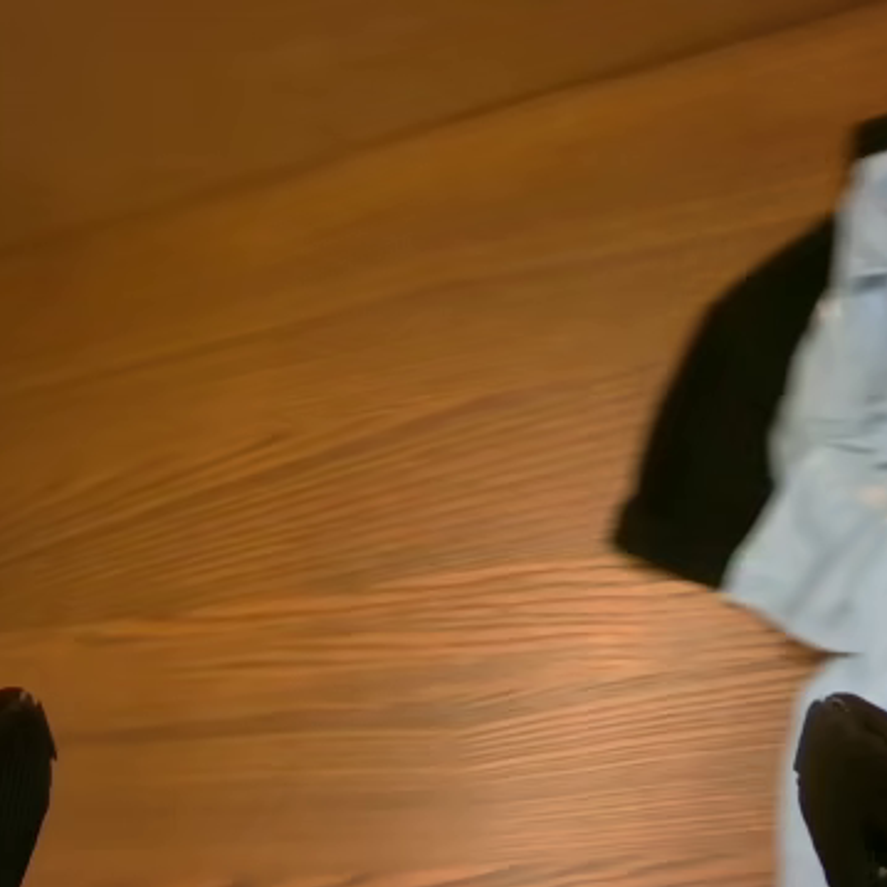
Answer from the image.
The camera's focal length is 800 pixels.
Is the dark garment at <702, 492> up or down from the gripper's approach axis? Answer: down
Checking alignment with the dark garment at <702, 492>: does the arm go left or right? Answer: right
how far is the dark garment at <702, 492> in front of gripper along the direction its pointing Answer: 33.8 cm
